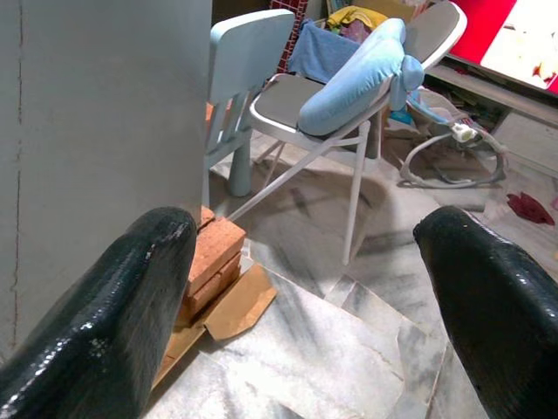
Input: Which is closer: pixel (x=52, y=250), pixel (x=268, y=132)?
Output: Pixel (x=52, y=250) is closer to the camera.
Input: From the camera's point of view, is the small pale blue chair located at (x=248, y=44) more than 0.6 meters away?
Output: Yep
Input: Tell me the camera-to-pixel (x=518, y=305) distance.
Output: Roughly 0.064 meters.
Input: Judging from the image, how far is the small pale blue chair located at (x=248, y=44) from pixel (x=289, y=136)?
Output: Somewhere around 0.240 meters.
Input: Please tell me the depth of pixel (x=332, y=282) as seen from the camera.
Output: Approximately 1.082 meters.
